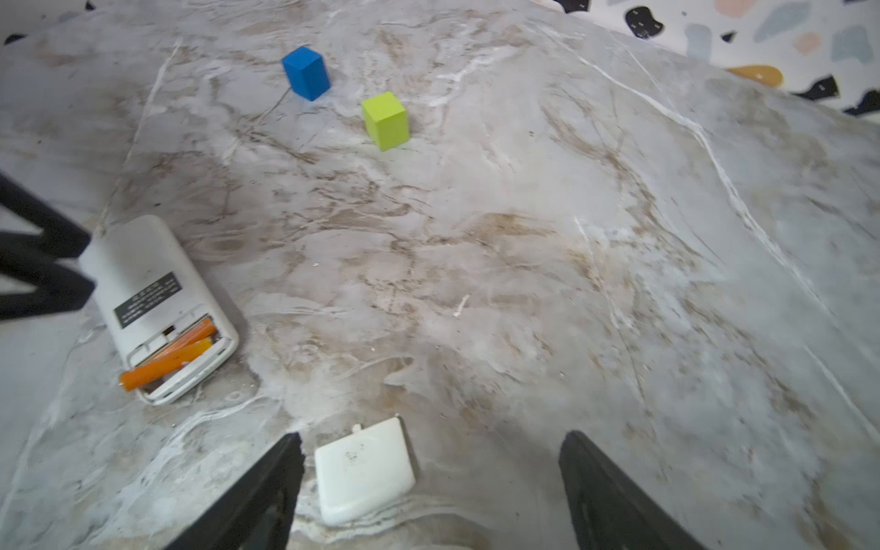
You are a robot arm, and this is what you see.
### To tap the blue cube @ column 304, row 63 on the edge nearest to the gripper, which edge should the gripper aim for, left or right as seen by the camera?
right

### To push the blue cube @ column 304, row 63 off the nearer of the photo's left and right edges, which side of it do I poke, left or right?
right

